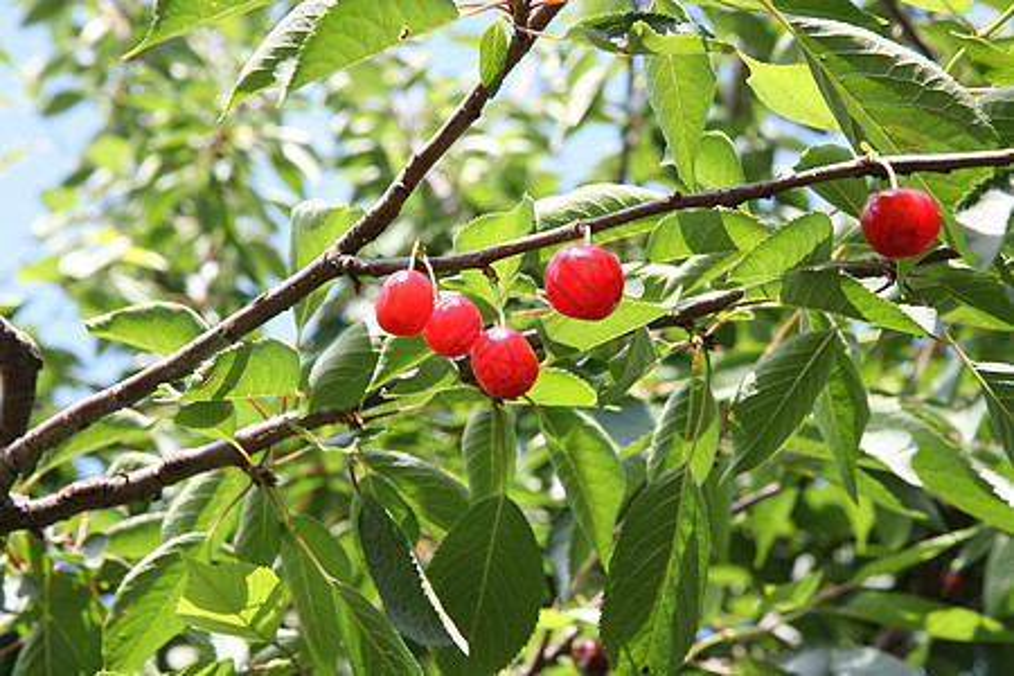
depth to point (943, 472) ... 547 mm
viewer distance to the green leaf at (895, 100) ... 415 mm
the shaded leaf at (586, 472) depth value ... 501 mm
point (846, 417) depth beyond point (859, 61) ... 67 mm
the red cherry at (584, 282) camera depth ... 411 mm
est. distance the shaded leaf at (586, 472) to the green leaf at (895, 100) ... 156 mm
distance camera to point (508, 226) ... 445 mm
